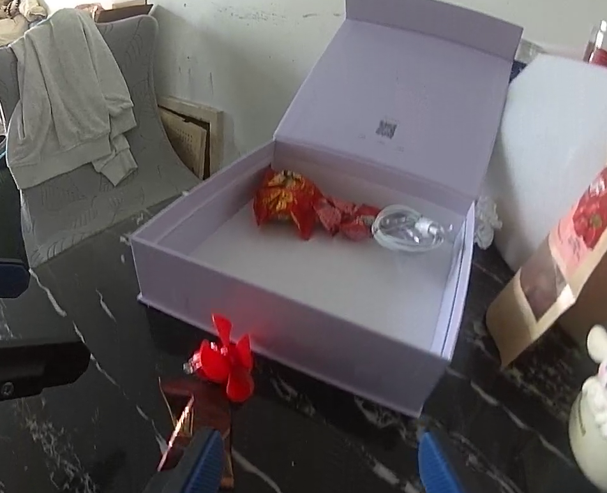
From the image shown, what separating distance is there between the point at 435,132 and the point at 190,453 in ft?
1.261

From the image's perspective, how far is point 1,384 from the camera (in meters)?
0.087

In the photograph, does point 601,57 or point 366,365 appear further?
point 601,57

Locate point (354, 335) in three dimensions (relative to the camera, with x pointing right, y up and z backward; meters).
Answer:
(0.029, -0.049, -0.214)

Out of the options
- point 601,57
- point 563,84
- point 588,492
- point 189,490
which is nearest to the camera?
point 189,490

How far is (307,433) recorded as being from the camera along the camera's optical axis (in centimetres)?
21.2

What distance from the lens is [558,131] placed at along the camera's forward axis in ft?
1.034

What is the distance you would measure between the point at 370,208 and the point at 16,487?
0.393 m

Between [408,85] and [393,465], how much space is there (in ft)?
1.270

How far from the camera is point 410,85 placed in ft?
1.356

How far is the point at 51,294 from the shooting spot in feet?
0.926

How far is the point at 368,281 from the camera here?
0.326m

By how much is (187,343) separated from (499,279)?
299 mm

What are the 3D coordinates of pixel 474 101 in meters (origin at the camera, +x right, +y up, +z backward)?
(0.187, 0.174, -0.395)

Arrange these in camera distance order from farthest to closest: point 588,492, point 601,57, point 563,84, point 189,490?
point 601,57
point 563,84
point 588,492
point 189,490

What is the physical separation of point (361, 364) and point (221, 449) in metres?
0.135

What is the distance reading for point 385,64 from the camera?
42.9 centimetres

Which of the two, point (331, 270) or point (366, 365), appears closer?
point (366, 365)

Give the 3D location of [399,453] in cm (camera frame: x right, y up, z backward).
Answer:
(5.8, -12.2, -20.5)

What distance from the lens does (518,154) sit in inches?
14.11

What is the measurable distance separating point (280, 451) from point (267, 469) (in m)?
0.014

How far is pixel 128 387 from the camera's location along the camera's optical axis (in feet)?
0.731

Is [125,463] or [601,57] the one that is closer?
[125,463]
